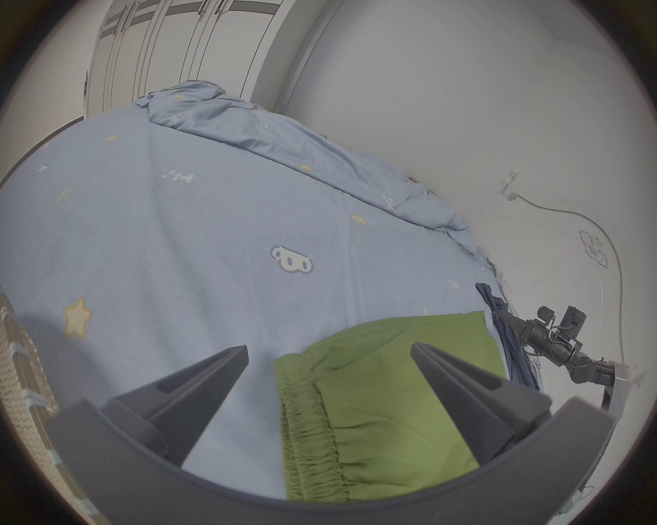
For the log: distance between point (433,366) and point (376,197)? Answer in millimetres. 453 mm
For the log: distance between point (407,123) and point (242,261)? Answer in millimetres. 1515 mm
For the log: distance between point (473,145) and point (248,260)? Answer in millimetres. 1865 mm
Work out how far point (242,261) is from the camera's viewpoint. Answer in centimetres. 17.6 cm
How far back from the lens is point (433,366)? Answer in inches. 2.8 in
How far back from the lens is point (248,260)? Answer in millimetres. 180 mm
